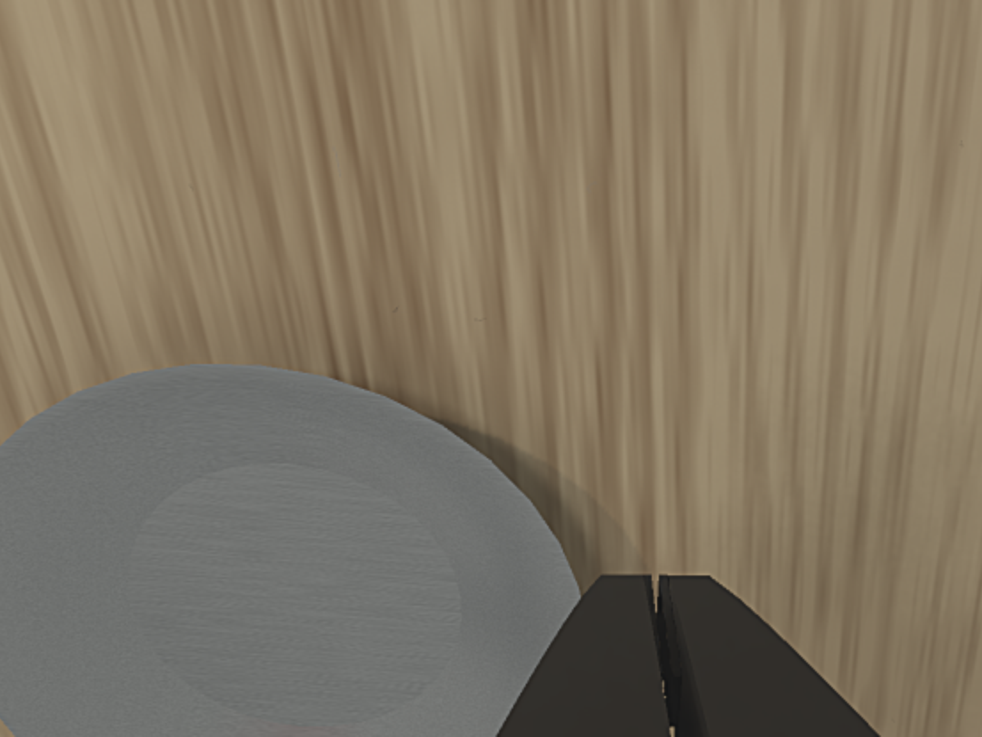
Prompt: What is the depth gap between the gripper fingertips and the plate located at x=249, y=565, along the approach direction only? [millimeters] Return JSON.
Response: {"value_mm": 90}

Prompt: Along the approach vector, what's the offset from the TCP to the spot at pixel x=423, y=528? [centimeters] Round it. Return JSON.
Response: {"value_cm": 9}

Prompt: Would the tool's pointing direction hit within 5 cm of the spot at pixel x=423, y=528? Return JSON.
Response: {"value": false}

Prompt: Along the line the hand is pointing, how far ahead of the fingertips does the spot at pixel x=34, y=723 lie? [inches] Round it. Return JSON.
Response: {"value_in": 3}

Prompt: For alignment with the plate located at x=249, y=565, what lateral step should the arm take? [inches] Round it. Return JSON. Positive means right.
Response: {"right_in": -4}

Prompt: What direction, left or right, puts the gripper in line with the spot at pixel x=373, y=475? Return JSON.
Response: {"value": "left"}

